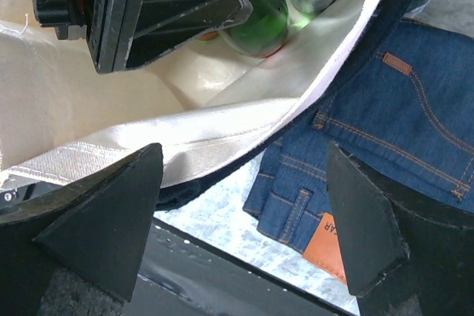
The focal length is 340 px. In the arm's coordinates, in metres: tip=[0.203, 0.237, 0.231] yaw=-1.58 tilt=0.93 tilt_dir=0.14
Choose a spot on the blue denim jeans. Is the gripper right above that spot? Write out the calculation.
Blue denim jeans: pixel (429, 113)
Going straight down, the gripper lands at: (242, 153)
Offset right in the picture ≈ 0.133 m
Offset up in the picture ≈ 0.023 m
Picture right, in the arm's axes = (cos(yaw), sin(yaw)) = (cos(-1.58), sin(-1.58)) = (-0.009, -1.000)
Picture up, in the arm's axes = (-sin(yaw), cos(yaw)) = (1.000, -0.009)
Move = offset right × picture right + offset up × picture up = 0.133 × (-0.009, -1.000) + 0.023 × (1.000, -0.009) = (0.022, -0.133) m
New position = tip + move = (0.203, 0.237) + (0.022, -0.133) = (0.225, 0.104) m
Distance to move = √(0.022² + (-0.133)²) = 0.135 m
Lined up (within 0.02 m)? 0.135 ≥ 0.02, so no
